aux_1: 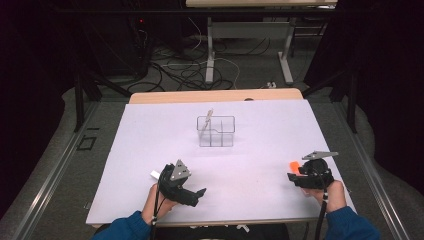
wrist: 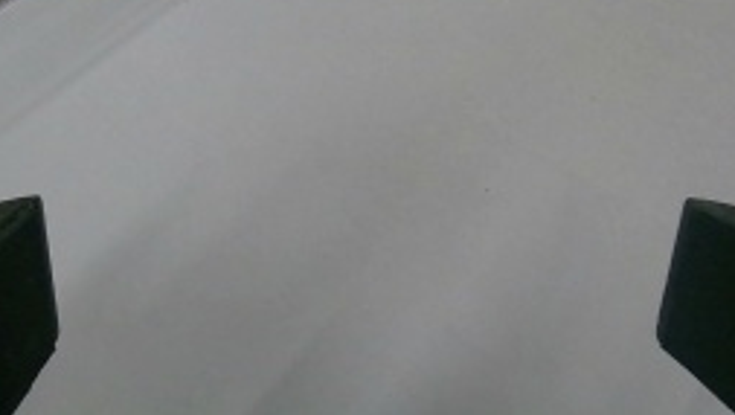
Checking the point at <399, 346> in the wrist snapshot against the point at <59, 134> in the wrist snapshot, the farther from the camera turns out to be the point at <59, 134> in the wrist snapshot.
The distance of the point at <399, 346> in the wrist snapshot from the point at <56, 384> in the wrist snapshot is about 7.8 cm.
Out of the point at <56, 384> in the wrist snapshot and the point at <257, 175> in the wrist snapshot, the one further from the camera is the point at <257, 175> in the wrist snapshot.
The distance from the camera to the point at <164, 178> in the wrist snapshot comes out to 16.4 cm.
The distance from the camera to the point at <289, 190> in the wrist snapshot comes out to 16.5 cm.
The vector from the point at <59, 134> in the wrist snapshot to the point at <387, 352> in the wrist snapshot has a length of 10.8 cm.
